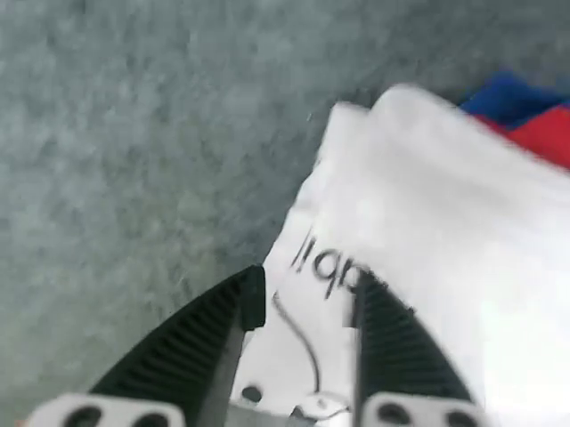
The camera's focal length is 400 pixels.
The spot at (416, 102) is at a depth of 166 mm.
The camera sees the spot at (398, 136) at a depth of 171 mm.
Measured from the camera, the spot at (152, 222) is 198 mm away.
